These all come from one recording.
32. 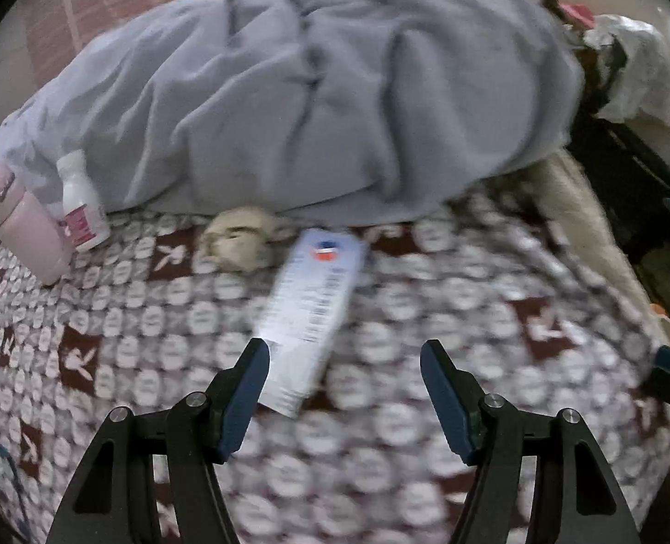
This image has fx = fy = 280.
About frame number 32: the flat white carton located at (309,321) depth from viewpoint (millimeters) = 167
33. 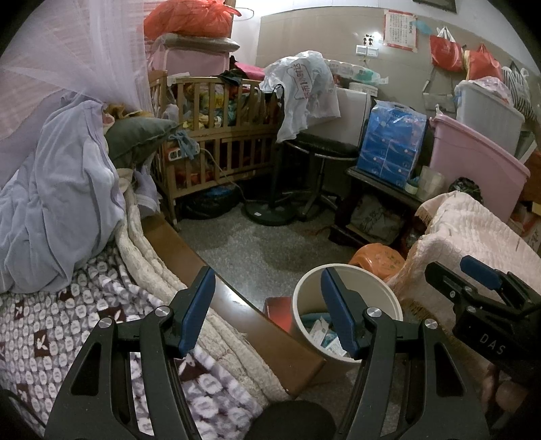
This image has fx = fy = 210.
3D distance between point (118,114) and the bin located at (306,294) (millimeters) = 646
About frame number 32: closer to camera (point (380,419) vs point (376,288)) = point (380,419)
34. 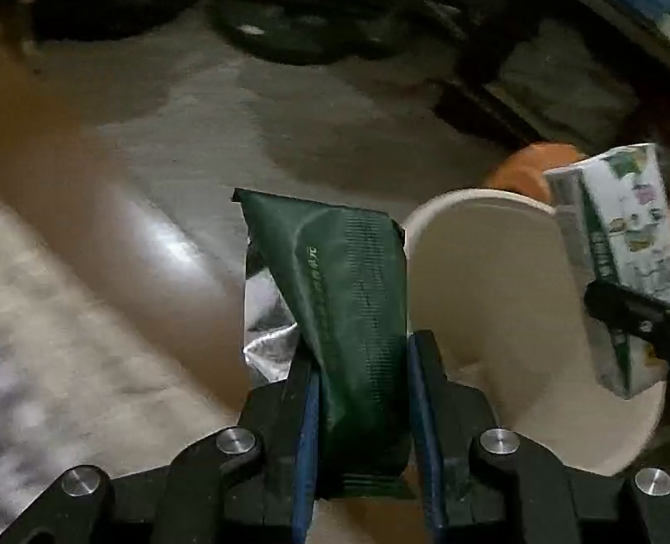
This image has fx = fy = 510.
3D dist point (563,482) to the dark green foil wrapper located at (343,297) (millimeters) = 62
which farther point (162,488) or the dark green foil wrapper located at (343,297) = dark green foil wrapper located at (343,297)
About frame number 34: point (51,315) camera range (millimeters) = 169
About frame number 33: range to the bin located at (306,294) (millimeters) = 480
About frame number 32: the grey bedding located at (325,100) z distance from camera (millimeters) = 170
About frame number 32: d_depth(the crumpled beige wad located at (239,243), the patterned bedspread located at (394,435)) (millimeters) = 45
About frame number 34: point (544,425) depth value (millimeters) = 499
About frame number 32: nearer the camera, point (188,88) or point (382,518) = point (382,518)
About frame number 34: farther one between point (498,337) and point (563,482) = point (498,337)
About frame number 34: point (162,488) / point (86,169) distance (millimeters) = 216
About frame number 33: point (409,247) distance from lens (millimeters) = 867
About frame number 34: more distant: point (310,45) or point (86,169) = point (310,45)
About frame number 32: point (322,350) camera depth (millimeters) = 157
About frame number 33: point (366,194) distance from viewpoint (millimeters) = 1013
